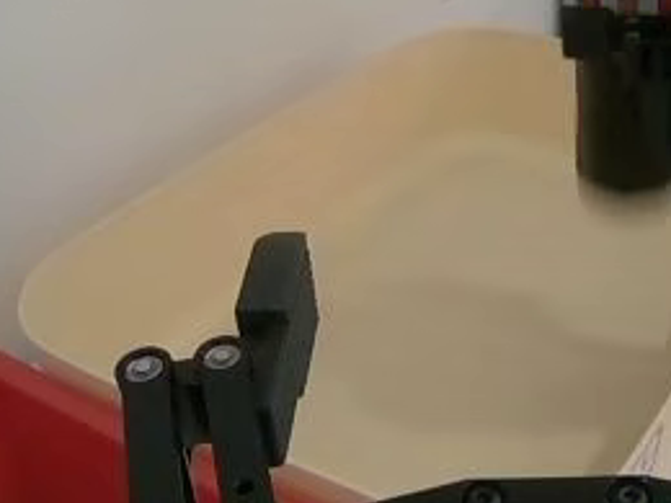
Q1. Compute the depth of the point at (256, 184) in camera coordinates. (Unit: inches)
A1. 21.3 in

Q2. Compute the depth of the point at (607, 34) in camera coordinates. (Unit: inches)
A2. 13.5 in

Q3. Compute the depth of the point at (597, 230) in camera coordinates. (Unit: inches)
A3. 23.4 in

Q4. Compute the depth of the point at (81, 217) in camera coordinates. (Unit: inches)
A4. 19.4 in

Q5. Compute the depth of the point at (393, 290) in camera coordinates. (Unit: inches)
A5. 22.2 in

